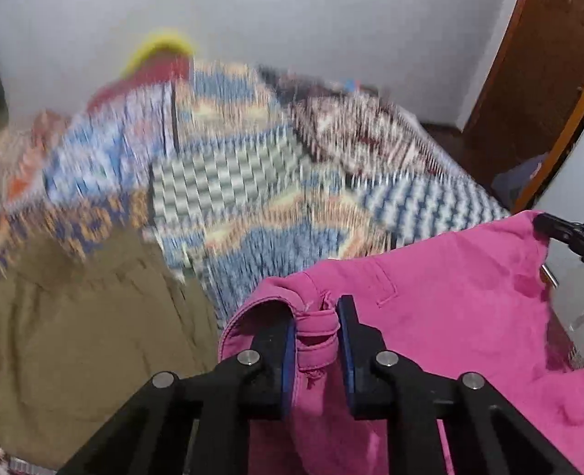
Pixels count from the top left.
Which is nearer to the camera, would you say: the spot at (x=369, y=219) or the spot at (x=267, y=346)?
Pretty sure it's the spot at (x=267, y=346).
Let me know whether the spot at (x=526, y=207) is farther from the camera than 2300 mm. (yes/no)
No
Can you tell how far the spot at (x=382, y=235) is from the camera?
That's 224 mm.
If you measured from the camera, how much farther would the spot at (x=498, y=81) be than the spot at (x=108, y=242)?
Looks like 1144 mm.
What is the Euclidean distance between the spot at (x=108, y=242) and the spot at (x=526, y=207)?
I'd say 1464 mm.
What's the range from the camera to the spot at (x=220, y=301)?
Roughly 222 mm from the viewpoint.
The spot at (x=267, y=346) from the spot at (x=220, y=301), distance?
It's about 149 mm.
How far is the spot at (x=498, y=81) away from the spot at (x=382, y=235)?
Estimated: 2098 mm.
